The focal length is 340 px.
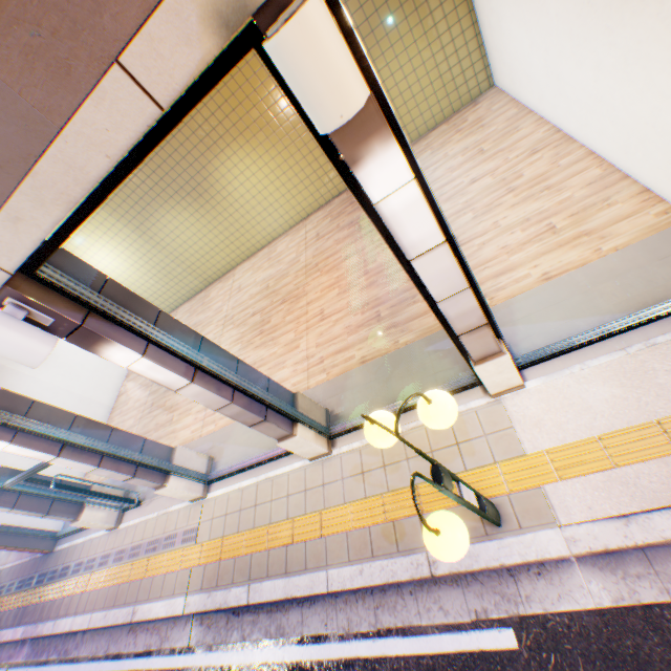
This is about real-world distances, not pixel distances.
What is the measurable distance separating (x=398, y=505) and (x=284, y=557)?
6.21ft

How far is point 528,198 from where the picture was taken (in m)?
5.64

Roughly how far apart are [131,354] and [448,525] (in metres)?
3.06

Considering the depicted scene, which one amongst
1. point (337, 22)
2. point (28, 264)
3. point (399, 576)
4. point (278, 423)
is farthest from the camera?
point (278, 423)

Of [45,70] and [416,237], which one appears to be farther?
[416,237]

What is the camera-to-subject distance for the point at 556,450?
11.7 feet

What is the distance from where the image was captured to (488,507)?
128 inches

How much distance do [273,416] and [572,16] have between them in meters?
6.41

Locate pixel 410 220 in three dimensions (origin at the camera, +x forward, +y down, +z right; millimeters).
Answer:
(2361, -808, 528)

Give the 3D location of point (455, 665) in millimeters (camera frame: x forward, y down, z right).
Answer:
(3301, 3244, 1181)

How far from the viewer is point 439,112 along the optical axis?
27.6ft

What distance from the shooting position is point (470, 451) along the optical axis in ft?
13.3

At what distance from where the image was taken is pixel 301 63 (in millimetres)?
1342

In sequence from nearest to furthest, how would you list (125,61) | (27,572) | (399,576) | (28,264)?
(125,61) < (28,264) < (399,576) < (27,572)

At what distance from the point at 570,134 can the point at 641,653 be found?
22.6 feet

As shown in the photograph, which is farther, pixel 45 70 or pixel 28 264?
pixel 28 264

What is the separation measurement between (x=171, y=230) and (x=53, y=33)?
971 centimetres

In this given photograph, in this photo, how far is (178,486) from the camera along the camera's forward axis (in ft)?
19.5

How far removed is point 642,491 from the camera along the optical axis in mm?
3041

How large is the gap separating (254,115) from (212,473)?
824 centimetres

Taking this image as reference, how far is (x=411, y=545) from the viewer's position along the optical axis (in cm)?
389

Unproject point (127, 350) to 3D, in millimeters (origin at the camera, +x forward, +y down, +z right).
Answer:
(3178, 144, -1971)

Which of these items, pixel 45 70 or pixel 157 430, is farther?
pixel 157 430
